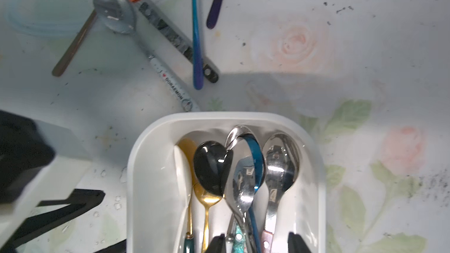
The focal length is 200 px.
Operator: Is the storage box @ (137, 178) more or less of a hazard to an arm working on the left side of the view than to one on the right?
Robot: More.
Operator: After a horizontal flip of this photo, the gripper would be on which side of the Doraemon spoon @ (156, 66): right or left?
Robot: Left.
